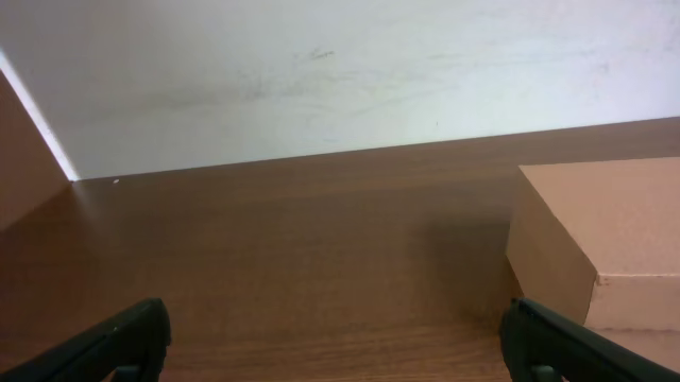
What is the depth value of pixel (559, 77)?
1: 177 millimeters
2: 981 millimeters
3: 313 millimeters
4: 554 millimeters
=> 4: 554 millimeters
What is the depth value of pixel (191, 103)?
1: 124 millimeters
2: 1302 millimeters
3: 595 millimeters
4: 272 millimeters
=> 3: 595 millimeters
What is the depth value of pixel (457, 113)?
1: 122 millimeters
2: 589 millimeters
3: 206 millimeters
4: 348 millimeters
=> 2: 589 millimeters
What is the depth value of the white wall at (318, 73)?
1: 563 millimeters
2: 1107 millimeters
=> 1: 563 millimeters
